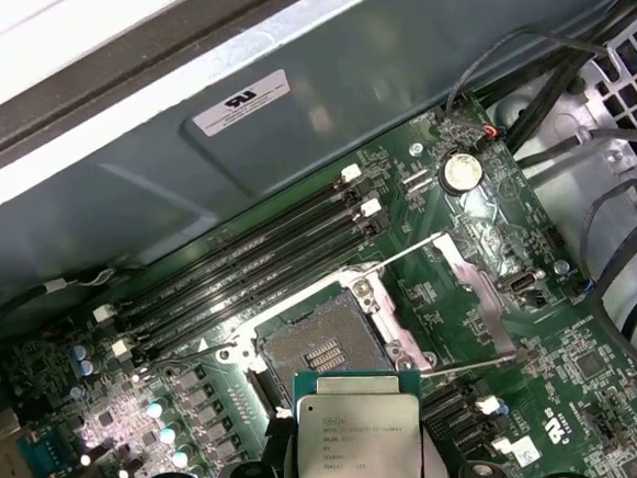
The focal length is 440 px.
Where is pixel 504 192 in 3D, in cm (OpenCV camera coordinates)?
(10.2, -2.5, 23.6)

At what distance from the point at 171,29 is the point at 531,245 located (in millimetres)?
208

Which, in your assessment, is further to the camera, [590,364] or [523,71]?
[523,71]

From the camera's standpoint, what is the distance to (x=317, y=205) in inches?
9.33

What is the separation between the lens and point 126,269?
24.0 cm

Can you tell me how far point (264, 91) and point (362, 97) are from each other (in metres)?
0.059

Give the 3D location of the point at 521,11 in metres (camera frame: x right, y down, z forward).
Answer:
(0.084, -0.095, 0.180)

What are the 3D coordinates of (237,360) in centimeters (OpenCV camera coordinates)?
(-4.4, 6.5, 23.3)

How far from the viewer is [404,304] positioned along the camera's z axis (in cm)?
23.3

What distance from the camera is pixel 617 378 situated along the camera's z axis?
0.224m

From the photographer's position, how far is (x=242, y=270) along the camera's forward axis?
238mm

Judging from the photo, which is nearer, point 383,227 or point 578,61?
point 383,227

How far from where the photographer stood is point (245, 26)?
0.304 feet

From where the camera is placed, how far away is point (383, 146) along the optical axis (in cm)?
24.1

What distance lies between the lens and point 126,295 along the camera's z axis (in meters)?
0.239

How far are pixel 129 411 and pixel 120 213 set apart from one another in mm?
130

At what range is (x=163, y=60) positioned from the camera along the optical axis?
0.305 ft

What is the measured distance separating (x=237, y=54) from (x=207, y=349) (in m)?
0.162

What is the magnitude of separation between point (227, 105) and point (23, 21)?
0.818ft

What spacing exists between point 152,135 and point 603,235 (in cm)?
24.4

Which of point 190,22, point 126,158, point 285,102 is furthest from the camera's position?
point 285,102

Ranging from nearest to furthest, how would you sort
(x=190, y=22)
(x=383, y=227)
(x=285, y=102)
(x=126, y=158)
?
(x=190, y=22) < (x=126, y=158) < (x=285, y=102) < (x=383, y=227)

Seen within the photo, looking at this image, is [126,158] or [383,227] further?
[383,227]
